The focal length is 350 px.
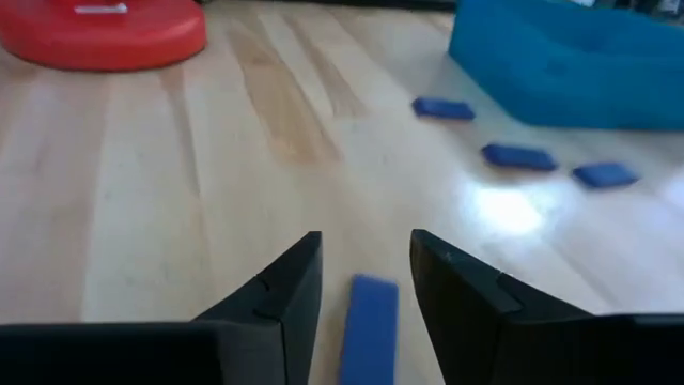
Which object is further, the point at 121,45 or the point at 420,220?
the point at 121,45

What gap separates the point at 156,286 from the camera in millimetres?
137

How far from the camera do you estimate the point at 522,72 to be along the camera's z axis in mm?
290

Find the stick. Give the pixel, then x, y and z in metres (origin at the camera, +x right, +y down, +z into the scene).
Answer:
(372, 310), at (0.013, 0.048, 0.141)

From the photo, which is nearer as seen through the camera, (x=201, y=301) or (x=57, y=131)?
(x=201, y=301)

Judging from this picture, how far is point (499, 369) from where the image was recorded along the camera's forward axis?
6.2cm

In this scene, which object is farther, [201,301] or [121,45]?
[121,45]

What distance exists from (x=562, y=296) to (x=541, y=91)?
0.592ft

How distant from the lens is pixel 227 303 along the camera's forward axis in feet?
0.210

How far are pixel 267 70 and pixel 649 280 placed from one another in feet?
0.965

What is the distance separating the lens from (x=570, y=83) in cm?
27.1

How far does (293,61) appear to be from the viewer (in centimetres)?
31.9

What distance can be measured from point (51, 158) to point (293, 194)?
0.412ft

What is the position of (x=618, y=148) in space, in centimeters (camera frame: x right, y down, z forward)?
(23.8, -3.8, 29.7)

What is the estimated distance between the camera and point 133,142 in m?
0.199

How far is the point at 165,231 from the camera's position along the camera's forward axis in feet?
0.517

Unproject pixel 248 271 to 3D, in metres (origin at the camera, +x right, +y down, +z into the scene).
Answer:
(-0.039, 0.034, 0.149)

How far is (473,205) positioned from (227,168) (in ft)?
0.473
